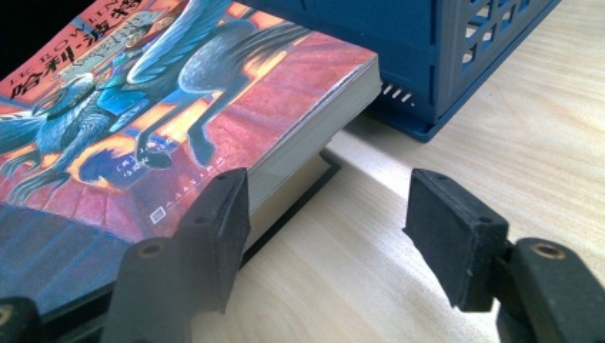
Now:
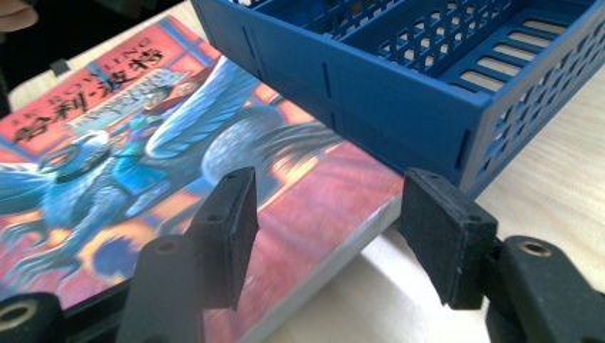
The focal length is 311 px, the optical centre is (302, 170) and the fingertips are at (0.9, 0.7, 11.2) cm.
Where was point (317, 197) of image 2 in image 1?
[285, 82]
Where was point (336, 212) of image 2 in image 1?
[302, 90]
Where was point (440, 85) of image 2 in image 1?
out of view
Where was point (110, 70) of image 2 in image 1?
[94, 23]
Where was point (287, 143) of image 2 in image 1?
[258, 45]
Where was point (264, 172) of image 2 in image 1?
[235, 73]
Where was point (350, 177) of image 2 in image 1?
[317, 59]
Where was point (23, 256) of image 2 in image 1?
[20, 180]
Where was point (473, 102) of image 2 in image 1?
out of view
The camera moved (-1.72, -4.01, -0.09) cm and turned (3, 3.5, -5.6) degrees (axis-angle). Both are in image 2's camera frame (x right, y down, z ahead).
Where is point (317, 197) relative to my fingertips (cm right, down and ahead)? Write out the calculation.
In image 1: (285, 82)
Lens distortion: small
Without the rotation = (285, 82) rotated by (-3, -3.5, 5.6) degrees = (274, 97)
Disparity in y = 97 - 197 = -100 px
Pixels from centre = 97 - 170 = -73 px
Depth = (focal length * move down - pixels from centre * move ahead) / disparity = (311 * (-4.01) - (-73) * (-0.09)) / (-100) = (-1247.11 - 6.57) / (-100) = -1253.68 / (-100) = 12.5 cm
Right of the camera = (x - centre x) * depth / focal length = (317 - 302) * 12.5 / 311 = 0.6 cm
Down from the camera = (y - centre y) * depth / focal length = (197 - 170) * 12.5 / 311 = 1.1 cm
From the fingertips = (right, down, depth) - fingertips = (0.6, 1.1, 12.5) - (0.9, 0.7, 11.2) = (-0.3, 0.4, 1.3) cm
Is that point where the fingertips would close? maybe
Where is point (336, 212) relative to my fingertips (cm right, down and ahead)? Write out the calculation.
In image 1: (302, 90)
Lens distortion: small
Without the rotation = (302, 90) rotated by (-3, -3.5, 5.6) degrees = (290, 107)
Disparity in y = 107 - 212 = -105 px
Pixels from centre = 107 - 170 = -63 px
Depth = (focal length * move down - pixels from centre * move ahead) / disparity = (311 * (-4.01) - (-63) * (-0.09)) / (-105) = (-1247.11 - 5.67) / (-105) = -1252.78 / (-105) = 11.9 cm
Right of the camera = (x - centre x) * depth / focal length = (336 - 302) * 11.9 / 311 = 1.3 cm
Down from the camera = (y - centre y) * depth / focal length = (212 - 170) * 11.9 / 311 = 1.6 cm
From the fingertips = (right, down, depth) - fingertips = (1.3, 1.6, 11.9) - (0.9, 0.7, 11.2) = (0.4, 0.9, 0.7) cm
Is that point where the fingertips would close? maybe
